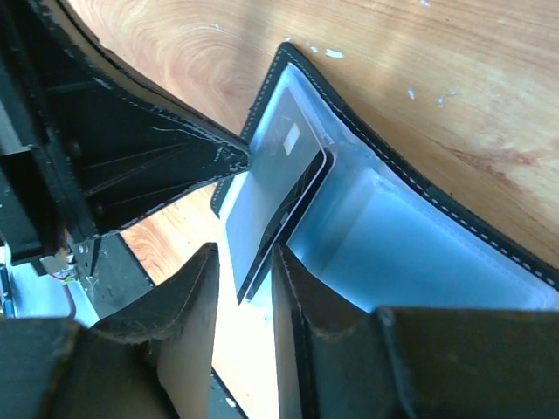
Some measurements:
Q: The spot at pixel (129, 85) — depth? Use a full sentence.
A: The range from the camera to the spot at pixel (129, 85) is 13cm.
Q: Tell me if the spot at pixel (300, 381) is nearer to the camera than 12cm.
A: yes
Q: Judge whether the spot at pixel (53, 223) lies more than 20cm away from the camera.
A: no
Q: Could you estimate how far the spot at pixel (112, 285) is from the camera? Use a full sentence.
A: Measured from the camera, the spot at pixel (112, 285) is 35cm away.
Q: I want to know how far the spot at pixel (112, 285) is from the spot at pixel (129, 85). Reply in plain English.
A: Straight-line distance, the spot at pixel (112, 285) to the spot at pixel (129, 85): 27cm.
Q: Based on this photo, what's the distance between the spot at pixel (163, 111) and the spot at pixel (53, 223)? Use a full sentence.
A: The spot at pixel (163, 111) and the spot at pixel (53, 223) sit about 6cm from each other.
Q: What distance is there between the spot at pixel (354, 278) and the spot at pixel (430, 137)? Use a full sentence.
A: The distance separating the spot at pixel (354, 278) and the spot at pixel (430, 137) is roughly 6cm.
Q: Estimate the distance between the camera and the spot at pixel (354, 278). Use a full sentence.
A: The estimated depth of the spot at pixel (354, 278) from the camera is 15cm.
